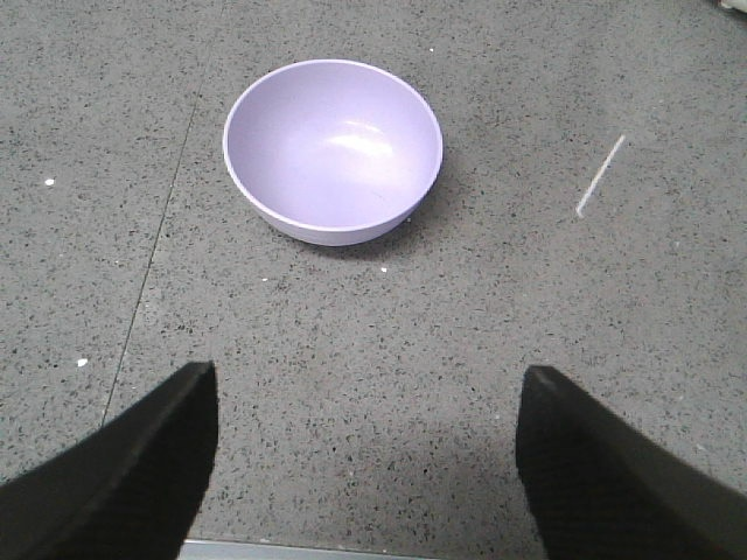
[INFO] the bowl located at column 333, row 145 left-right relation to gripper: left
[INFO] the bowl located at column 333, row 145 distance to camera: 40 centimeters
